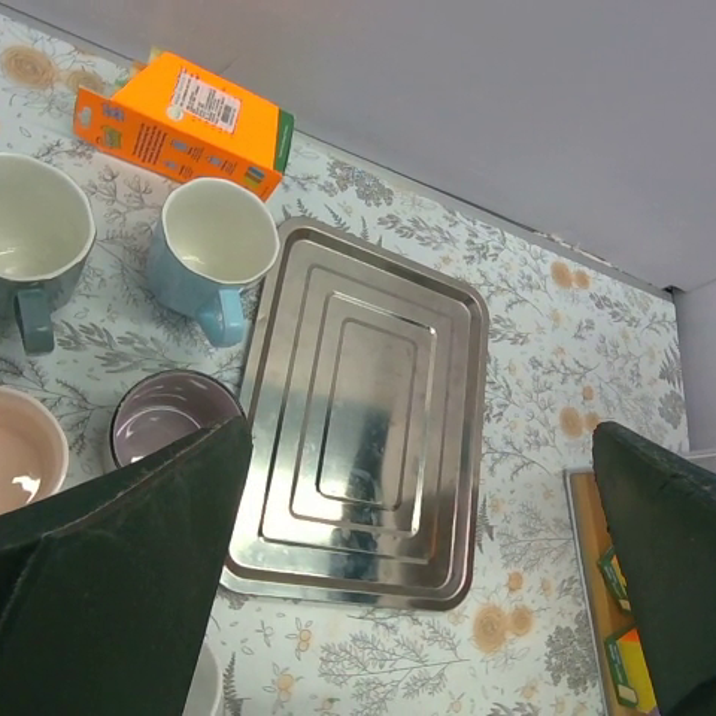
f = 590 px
Query: I'm about to grab the orange box. How wide is it, in inches? Round it.
Result: Width-wise, the orange box comes in at 4 in.
Query: distance from camera to the pale blue cup seen at [214, 246], in inches? Round it.
Result: The distance from the camera to the pale blue cup seen at [214, 246] is 18 in.
Query: Need the pale blue cup seen at [214, 246]'s length. In inches, please. Round it.
Result: Measured along its longest side, the pale blue cup seen at [214, 246] is about 4 in.
